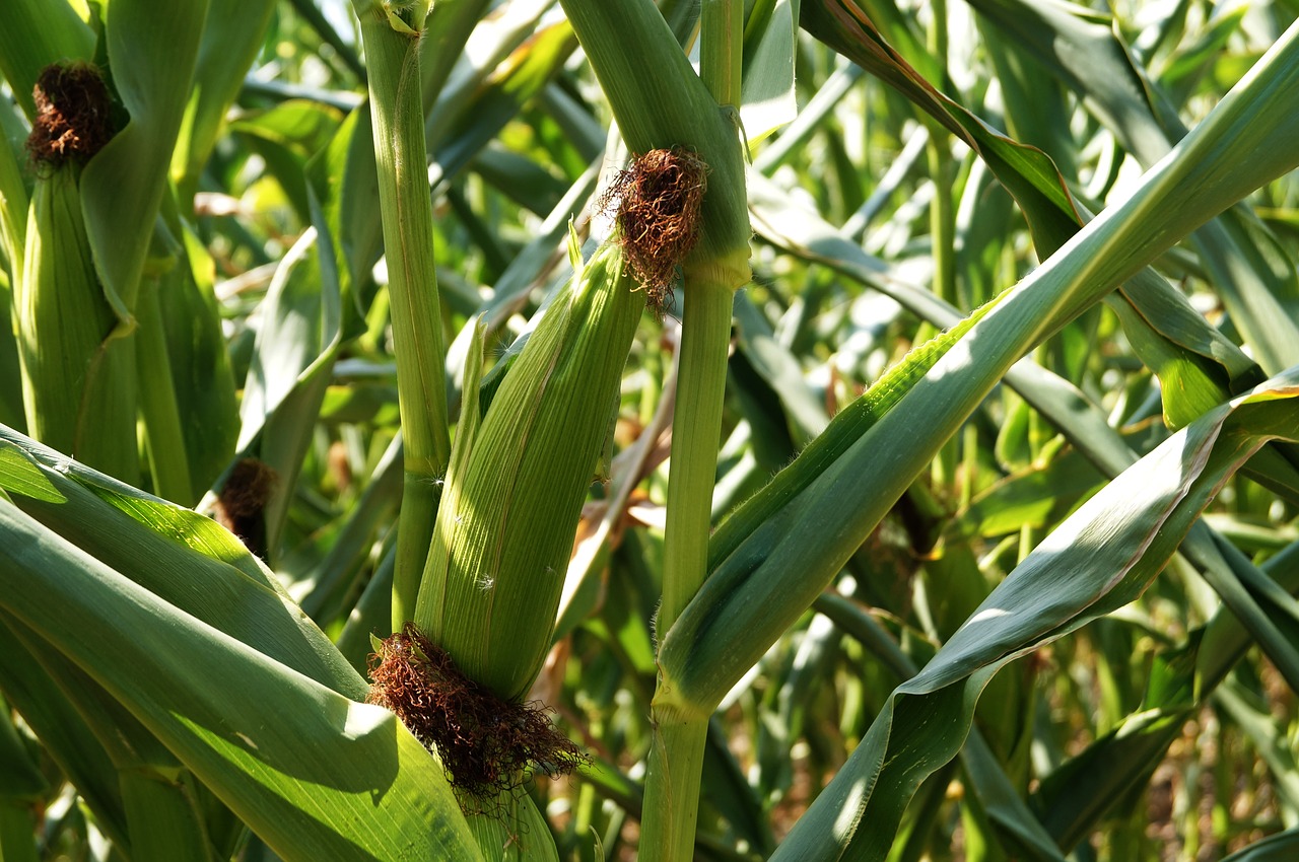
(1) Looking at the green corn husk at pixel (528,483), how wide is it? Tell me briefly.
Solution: Just about 5.8 cm.
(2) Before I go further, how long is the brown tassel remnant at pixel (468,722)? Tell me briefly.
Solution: 9.5 cm, roughly.
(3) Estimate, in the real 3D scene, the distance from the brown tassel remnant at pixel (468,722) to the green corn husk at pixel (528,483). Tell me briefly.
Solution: I get 10.8 cm.
